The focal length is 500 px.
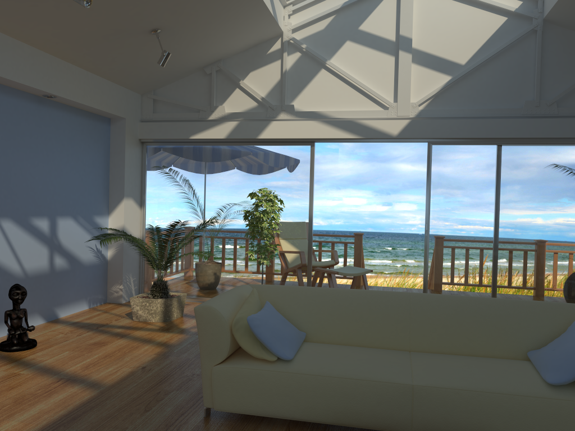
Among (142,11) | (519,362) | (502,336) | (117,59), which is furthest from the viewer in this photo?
(117,59)

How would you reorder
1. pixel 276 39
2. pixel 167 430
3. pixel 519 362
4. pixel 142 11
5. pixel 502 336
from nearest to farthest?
1. pixel 167 430
2. pixel 519 362
3. pixel 502 336
4. pixel 142 11
5. pixel 276 39

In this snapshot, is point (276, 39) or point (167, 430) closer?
point (167, 430)

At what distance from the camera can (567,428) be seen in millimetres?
2364

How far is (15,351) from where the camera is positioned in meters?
3.95

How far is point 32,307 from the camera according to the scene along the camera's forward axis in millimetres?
4734

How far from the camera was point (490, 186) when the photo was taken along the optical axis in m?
5.39

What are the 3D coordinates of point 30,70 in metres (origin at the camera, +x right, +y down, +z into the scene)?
(-2.24, -1.26, 4.33)

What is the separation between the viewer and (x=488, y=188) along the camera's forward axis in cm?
539

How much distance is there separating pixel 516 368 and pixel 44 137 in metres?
4.47

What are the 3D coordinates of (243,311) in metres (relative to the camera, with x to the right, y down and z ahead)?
(-0.26, 0.57, 2.93)

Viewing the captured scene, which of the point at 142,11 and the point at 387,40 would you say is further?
the point at 387,40

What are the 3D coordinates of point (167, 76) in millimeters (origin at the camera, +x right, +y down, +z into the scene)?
(-1427, -1661, 5928)

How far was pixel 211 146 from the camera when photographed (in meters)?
6.11

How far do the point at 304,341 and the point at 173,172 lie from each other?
3.58m

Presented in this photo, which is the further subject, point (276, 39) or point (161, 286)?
point (276, 39)

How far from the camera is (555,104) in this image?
522cm

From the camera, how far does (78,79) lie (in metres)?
5.00

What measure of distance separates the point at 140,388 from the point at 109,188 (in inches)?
129

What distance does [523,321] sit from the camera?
3052 mm

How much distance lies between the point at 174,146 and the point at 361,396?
14.6ft

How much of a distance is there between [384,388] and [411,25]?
14.1 ft

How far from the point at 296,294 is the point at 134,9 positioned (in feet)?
9.42
